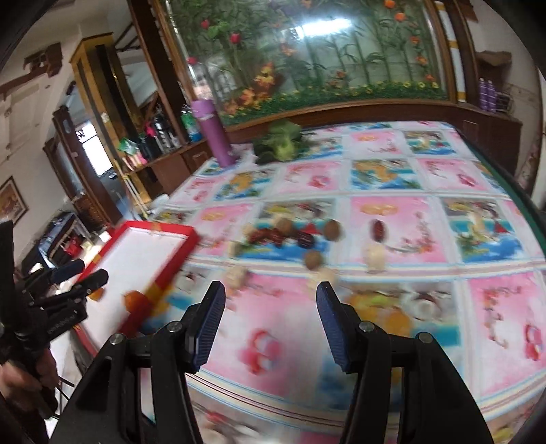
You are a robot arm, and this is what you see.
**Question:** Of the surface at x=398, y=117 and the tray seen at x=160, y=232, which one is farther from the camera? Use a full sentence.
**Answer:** Between the tray seen at x=160, y=232 and the surface at x=398, y=117, the object deeper in the scene is the surface at x=398, y=117.

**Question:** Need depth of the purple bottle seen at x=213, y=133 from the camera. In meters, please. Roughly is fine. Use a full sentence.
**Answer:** Measured from the camera, the purple bottle seen at x=213, y=133 is 0.53m away.

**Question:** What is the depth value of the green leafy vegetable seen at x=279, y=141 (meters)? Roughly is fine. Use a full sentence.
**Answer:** Relative to the camera, the green leafy vegetable seen at x=279, y=141 sits at a depth of 0.45m.

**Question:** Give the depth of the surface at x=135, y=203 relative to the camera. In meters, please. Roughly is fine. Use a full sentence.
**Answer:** From where the picture was taken, the surface at x=135, y=203 is about 2.04m away.

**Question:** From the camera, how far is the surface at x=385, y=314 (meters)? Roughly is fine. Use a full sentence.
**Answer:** The camera is separated from the surface at x=385, y=314 by 0.16m.

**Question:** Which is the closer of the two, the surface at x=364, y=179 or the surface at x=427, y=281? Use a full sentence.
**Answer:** From the camera's viewpoint, the closer of the surface at x=364, y=179 and the surface at x=427, y=281 is the surface at x=427, y=281.

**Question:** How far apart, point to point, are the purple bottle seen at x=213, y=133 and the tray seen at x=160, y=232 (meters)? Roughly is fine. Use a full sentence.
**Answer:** distance from the purple bottle seen at x=213, y=133 to the tray seen at x=160, y=232 is roughly 0.33m

